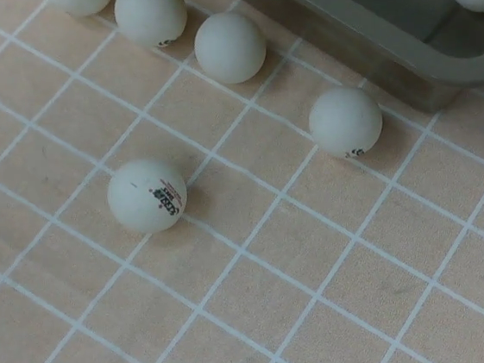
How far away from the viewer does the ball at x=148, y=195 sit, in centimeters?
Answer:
About 39 centimeters from the camera.
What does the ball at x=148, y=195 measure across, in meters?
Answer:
Approximately 0.04 meters.
